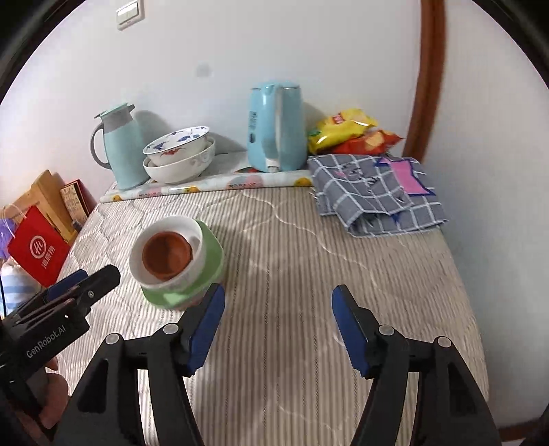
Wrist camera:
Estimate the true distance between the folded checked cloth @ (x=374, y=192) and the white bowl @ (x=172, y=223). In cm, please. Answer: 36.2
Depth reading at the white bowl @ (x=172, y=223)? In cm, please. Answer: 29.2
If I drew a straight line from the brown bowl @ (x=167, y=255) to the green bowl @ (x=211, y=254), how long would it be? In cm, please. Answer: 6.7
